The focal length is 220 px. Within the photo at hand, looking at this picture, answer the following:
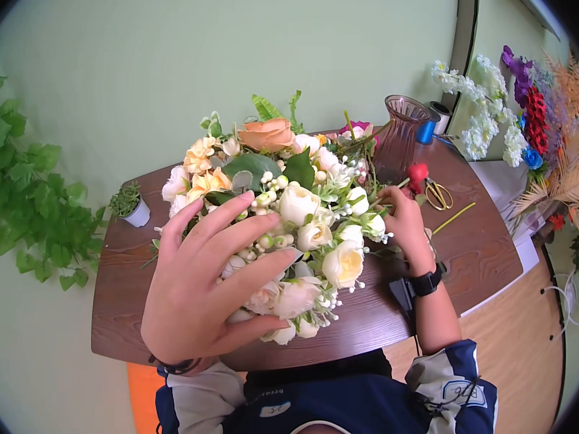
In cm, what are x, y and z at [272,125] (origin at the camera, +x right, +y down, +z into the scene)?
(-1.5, -8.6, 19.7)

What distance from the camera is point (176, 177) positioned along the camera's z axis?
19.3 centimetres

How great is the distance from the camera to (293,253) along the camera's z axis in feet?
0.511

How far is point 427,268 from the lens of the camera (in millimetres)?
297

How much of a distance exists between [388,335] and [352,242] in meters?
0.311

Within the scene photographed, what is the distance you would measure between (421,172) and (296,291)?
360mm

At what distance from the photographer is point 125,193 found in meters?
0.488

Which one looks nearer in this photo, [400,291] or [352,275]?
[352,275]

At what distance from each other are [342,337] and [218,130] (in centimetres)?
37.1

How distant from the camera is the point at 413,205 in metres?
0.325

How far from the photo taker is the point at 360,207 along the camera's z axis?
0.662ft

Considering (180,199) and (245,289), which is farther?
(180,199)

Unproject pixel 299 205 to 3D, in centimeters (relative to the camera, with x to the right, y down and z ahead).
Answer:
(0.7, -0.8, 14.8)

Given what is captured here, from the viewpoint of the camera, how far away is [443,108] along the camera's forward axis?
0.553 meters

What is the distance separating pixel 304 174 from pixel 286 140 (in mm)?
40

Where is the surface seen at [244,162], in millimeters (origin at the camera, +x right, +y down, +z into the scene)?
(-41, -51, 198)

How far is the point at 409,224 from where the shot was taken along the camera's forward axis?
0.313 m

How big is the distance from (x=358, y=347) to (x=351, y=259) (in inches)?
11.50

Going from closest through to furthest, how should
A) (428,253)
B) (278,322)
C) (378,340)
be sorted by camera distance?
1. (278,322)
2. (428,253)
3. (378,340)

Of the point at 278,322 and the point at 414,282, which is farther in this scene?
the point at 414,282

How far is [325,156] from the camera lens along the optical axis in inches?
8.98

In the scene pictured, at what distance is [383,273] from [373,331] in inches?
4.52

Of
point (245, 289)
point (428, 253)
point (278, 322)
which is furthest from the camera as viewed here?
point (428, 253)
